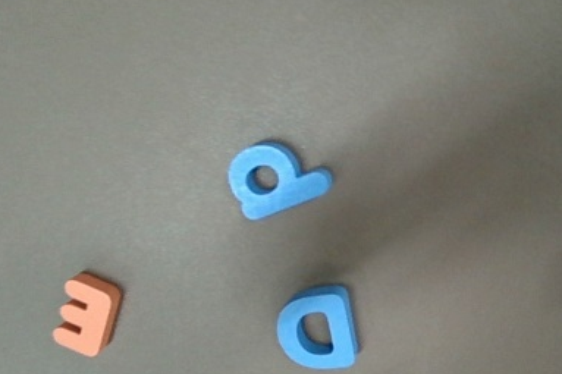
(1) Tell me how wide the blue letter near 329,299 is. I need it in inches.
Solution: Something like 1.2 inches.
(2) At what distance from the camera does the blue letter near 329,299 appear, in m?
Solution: About 0.212 metres from the camera.
